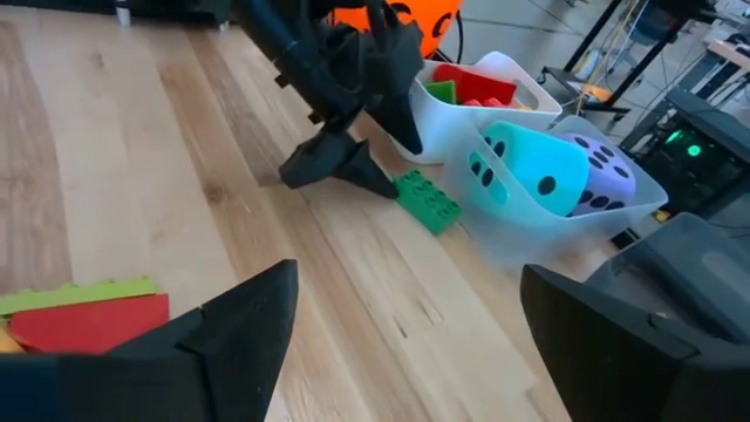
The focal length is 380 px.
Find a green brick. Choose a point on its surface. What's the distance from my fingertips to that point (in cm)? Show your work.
Where the fingertips would meet: at (412, 277), depth ≈ 10.9 cm
Green brick: at (434, 209), depth ≈ 34.7 cm
Forward = object depth - fingertip depth = 34.7 - 10.9 = 23.8 cm
Right of the fingertips ≈ 4.3 cm
Down from the fingertips ≈ -2.1 cm
Straight-line distance = √(forward² + right² + down²) = √(23.8² + 4.3² + (-2.1)²) = 24.3 cm
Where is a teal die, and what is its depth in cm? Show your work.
Position in the image: (545, 162)
Edges: (507, 122), (580, 196)
Size in pixels = √((580 - 507)² + (196 - 122)²) = 104 px
Real size ≈ 9.1 cm
Depth = focal length · real size / size in pixels = 380 · 9.1 / 104 = 33.2 cm
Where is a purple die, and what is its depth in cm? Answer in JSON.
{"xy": [611, 186], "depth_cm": 35.4}
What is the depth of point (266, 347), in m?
0.08
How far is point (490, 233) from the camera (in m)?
0.34
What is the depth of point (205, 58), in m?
0.42
